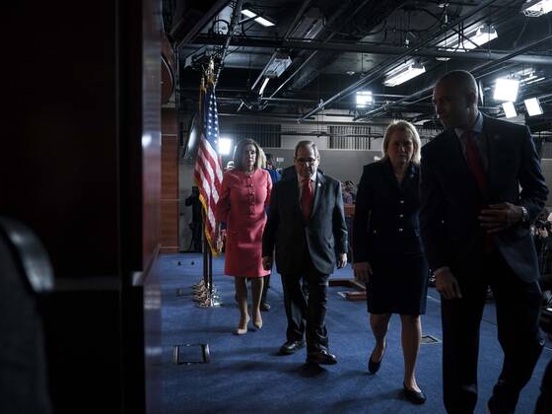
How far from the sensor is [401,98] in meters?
12.6

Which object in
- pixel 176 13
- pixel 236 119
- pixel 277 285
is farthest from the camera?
pixel 236 119

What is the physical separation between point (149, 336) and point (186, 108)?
537 inches

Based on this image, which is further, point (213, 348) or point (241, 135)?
point (241, 135)

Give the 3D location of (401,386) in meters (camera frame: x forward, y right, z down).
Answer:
(3.10, 0.78, 1.12)

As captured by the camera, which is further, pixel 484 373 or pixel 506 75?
pixel 506 75

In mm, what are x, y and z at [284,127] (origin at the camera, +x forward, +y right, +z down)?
(15873, 265, -2505)

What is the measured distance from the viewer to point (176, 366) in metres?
3.52

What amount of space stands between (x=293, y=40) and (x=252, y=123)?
834 cm

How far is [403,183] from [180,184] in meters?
10.9

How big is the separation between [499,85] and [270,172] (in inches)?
252

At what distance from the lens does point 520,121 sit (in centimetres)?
1733

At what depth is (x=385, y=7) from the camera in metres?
6.06

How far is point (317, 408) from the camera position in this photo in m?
2.79

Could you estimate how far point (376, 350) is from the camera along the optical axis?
10.7 feet

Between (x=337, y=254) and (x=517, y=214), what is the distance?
1.86m

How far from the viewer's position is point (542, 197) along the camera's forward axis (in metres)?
2.01

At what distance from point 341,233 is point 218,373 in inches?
51.1

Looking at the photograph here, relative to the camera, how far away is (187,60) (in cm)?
980

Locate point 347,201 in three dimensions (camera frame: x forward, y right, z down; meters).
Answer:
(12.75, 1.82, -0.14)

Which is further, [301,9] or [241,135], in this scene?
[241,135]

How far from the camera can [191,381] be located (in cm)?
322

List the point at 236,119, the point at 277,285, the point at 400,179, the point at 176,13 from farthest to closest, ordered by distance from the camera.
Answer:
the point at 236,119 → the point at 277,285 → the point at 176,13 → the point at 400,179
